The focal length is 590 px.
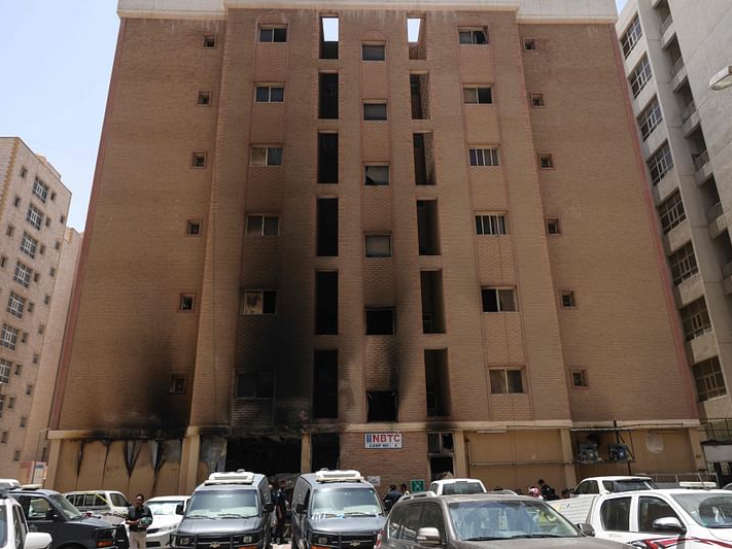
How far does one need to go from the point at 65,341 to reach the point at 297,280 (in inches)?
455

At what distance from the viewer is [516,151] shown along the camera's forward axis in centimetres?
3140

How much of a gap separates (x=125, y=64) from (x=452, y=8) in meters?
19.2

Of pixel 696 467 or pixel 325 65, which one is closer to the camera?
pixel 696 467

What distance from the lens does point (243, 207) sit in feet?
98.1

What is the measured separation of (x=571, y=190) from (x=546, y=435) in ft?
44.0

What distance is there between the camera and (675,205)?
40.5m

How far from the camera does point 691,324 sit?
3833 centimetres

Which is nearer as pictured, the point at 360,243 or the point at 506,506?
the point at 506,506

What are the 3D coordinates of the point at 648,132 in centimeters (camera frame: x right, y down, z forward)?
(2148, -1082, 4455)

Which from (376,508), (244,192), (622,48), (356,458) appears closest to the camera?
(376,508)

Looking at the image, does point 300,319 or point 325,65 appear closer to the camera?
point 300,319

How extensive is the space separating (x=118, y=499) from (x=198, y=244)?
12.8 m

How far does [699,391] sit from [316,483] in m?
31.7

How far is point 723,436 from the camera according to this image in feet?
105

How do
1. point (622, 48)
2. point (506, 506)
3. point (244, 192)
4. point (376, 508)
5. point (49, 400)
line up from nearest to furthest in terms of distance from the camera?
point (506, 506)
point (376, 508)
point (244, 192)
point (622, 48)
point (49, 400)

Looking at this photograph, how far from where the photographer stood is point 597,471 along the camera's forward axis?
86.9 ft

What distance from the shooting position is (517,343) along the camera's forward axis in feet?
90.5

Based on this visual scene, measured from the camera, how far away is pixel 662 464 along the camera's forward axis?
1056 inches

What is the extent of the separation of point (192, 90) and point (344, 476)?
2524 cm

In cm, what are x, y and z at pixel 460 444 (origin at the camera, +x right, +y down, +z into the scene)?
(417, 748, 2590)

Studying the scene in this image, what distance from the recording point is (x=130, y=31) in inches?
1380

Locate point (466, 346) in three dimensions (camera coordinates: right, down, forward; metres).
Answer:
(4.70, 3.36, 27.40)
